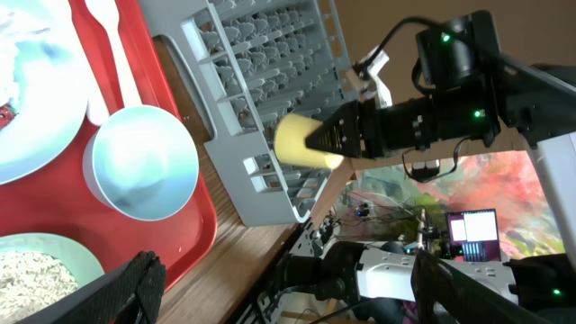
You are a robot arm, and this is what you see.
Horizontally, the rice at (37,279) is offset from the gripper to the left.
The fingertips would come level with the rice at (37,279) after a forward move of 4.0 inches.
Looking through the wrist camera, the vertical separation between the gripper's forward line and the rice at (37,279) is 4.8 inches down.
